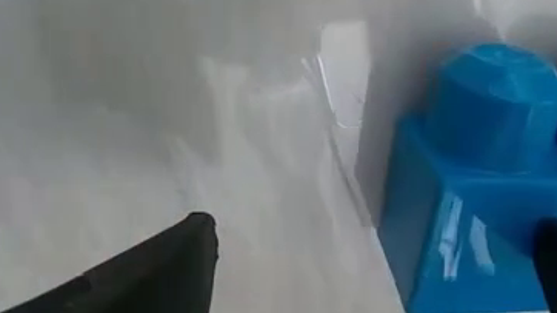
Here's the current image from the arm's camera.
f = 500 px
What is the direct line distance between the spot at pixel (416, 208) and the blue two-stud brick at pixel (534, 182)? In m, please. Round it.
0.03

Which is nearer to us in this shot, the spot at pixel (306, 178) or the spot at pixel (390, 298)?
spot at pixel (306, 178)

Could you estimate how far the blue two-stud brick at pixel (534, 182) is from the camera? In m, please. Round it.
0.10

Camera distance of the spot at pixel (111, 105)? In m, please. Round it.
0.12

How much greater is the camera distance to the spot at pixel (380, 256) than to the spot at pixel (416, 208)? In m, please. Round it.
0.03

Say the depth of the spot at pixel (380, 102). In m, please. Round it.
0.12

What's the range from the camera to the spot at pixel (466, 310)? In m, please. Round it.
0.12

